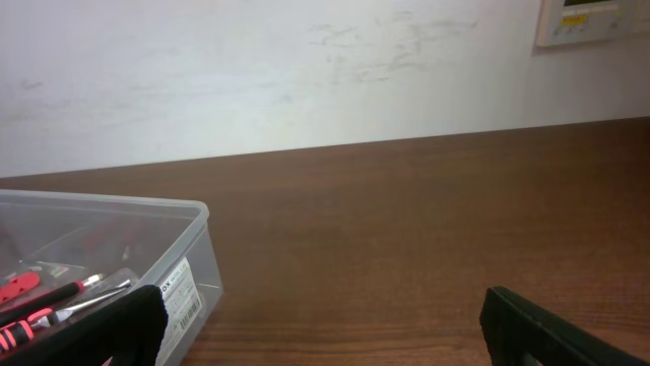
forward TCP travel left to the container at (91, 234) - 22cm
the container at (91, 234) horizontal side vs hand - left
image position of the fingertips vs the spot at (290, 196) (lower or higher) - lower
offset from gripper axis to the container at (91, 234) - left by 25cm; down by 13cm
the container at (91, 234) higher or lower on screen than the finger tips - higher
